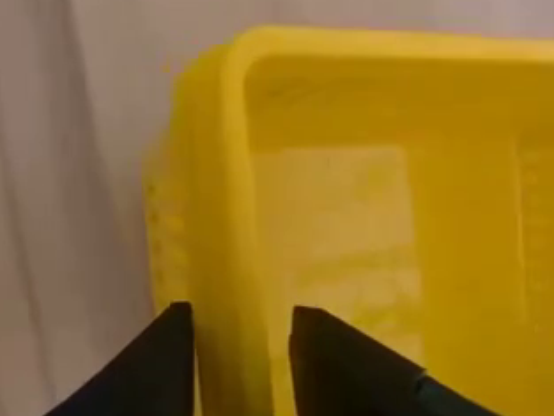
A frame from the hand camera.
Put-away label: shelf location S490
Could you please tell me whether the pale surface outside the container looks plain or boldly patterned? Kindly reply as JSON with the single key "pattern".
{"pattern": "plain"}
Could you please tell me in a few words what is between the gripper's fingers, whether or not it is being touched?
The rim of a yellow container
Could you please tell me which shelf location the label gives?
Shelf location S490
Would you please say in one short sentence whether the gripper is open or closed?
The gripper is open.
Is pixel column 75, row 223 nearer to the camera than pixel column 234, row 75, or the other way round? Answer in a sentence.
Pixel column 234, row 75 is the nearer one.
